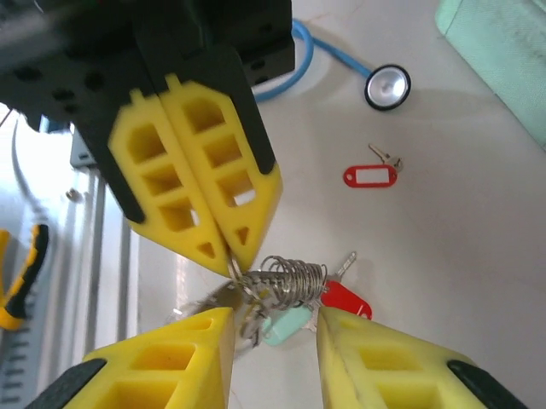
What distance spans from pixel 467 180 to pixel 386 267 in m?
0.114

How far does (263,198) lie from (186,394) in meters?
0.064

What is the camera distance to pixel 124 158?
10.2 centimetres

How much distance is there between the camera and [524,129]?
0.319m

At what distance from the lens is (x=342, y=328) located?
0.254 feet

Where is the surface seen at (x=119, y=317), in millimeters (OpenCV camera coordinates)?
(-136, 101, 297)

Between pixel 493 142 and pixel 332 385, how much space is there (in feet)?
1.087

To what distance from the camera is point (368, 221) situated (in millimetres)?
303

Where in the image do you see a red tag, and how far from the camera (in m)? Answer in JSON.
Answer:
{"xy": [345, 300], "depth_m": 0.270}

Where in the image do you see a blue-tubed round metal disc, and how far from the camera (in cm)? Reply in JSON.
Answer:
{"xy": [388, 87], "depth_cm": 33.7}

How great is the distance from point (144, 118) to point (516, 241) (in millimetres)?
311

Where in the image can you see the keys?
(294, 285)

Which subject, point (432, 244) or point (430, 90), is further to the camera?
point (430, 90)

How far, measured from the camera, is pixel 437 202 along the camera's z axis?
11.91 inches

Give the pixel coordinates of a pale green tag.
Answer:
[286, 325]

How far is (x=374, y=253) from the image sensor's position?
29.2cm

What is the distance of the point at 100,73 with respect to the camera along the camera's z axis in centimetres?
10.2

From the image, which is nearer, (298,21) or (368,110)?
(368,110)

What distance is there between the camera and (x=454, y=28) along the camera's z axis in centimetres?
35.0

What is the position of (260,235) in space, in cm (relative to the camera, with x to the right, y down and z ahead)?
(-0.4, 1.0, 11.1)

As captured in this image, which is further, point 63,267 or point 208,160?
point 63,267
